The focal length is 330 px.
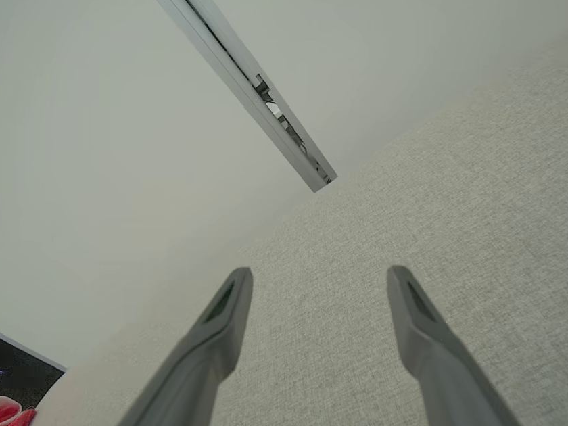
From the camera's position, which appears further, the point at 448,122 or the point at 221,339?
the point at 448,122

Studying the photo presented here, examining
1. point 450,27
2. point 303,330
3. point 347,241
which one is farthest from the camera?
point 450,27

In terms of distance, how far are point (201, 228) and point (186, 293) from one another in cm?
35.6

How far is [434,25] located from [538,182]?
51.8 cm

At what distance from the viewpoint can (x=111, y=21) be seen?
624 mm

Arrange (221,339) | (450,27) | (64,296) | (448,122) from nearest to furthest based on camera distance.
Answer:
(221,339)
(448,122)
(450,27)
(64,296)

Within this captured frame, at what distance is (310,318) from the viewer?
24.9cm

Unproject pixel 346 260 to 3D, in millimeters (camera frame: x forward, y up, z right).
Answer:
(274, -40, 52)

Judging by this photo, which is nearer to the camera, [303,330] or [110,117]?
[303,330]

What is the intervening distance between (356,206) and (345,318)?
13.9 cm

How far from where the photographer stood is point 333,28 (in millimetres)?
621

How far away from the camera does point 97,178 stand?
0.759m

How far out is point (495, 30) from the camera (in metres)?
0.602

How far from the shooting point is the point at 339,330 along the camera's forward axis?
22.1 centimetres

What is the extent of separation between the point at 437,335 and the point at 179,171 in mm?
732

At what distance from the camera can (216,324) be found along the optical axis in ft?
0.265

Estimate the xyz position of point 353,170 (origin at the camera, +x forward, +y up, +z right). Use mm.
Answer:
(429, 54, 89)

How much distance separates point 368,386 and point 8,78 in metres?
0.811

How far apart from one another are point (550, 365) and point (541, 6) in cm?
71.1

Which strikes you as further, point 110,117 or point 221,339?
point 110,117

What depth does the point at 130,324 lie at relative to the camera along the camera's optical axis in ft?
1.768

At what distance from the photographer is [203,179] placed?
0.756 meters

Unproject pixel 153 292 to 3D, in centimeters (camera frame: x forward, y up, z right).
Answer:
(89.6, -21.0, -34.3)
